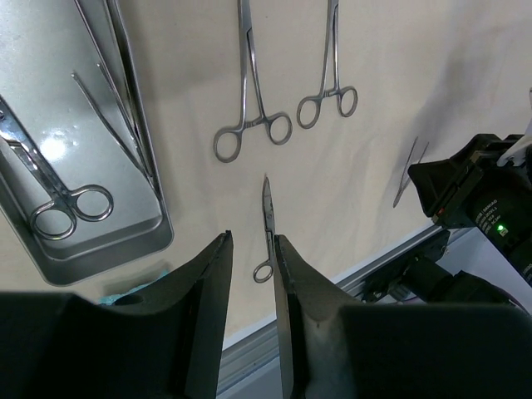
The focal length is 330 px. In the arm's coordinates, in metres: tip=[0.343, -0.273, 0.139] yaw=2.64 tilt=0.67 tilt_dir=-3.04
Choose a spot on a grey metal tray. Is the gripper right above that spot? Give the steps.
Grey metal tray: at (46, 46)
Where the gripper would land: (166, 153)
Error right in the image ≈ -0.056 m
Error up in the image ≈ 0.075 m
Image right, in the arm's axes = (cos(yaw), sin(yaw)) = (cos(2.64), sin(2.64)) = (-0.877, 0.481)
Image up, in the arm's axes = (-sin(yaw), cos(yaw)) = (-0.481, -0.877)
Move = error right · image right + error up · image up = -0.056 · (-0.877, 0.481) + 0.075 · (-0.481, -0.877) = (0.013, -0.093) m
Goal = tip + move = (0.343, -0.273) + (0.013, -0.093) = (0.356, -0.366) m
Length of the move = √(0.013² + (-0.093)²) = 0.094 m
Lined up (within 0.02 m)? 0.094 ≥ 0.02, so no
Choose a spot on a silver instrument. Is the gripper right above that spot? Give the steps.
Silver instrument: at (331, 36)
Where the gripper would land: (166, 153)
Error right in the image ≈ 0.147 m
Error up in the image ≈ 0.076 m
Image right, in the arm's axes = (cos(yaw), sin(yaw)) = (cos(2.64), sin(2.64)) = (-0.877, 0.481)
Image up, in the arm's axes = (-sin(yaw), cos(yaw)) = (-0.481, -0.877)
Move = error right · image right + error up · image up = 0.147 · (-0.877, 0.481) + 0.076 · (-0.481, -0.877) = (-0.165, 0.004) m
Goal = tip + move = (0.343, -0.273) + (-0.165, 0.004) = (0.178, -0.269) m
Length of the move = √((-0.165)² + 0.004²) = 0.165 m
Lined up (within 0.02 m)? 0.165 ≥ 0.02, so no
